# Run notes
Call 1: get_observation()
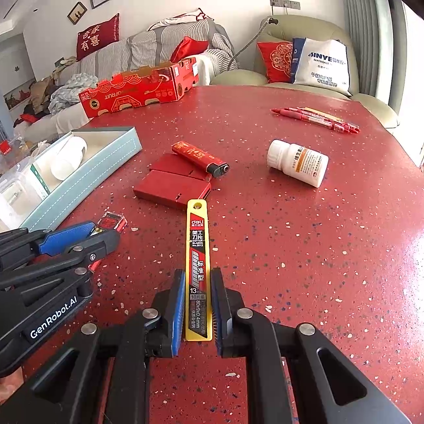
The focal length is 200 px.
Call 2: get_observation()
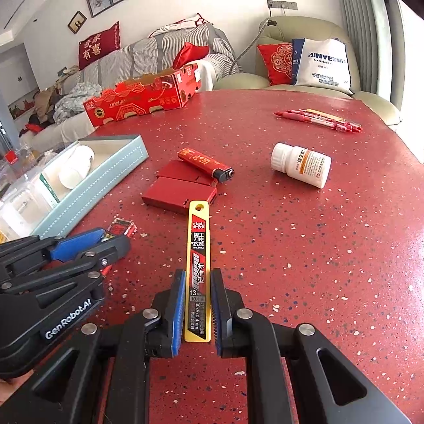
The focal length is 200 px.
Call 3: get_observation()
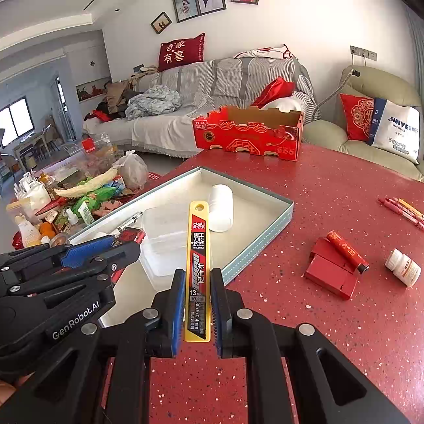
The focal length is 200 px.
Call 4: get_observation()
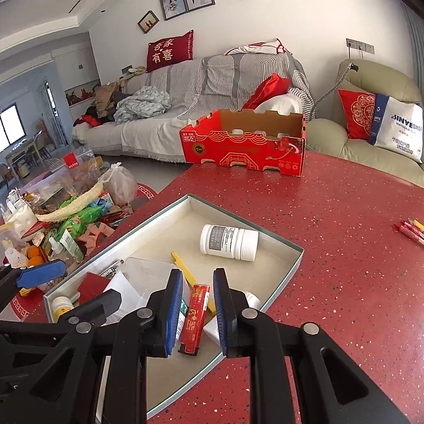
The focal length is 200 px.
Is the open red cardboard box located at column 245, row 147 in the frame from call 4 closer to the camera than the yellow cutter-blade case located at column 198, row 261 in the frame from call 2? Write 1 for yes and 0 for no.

0

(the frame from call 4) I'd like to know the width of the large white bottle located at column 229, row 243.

3.8 cm

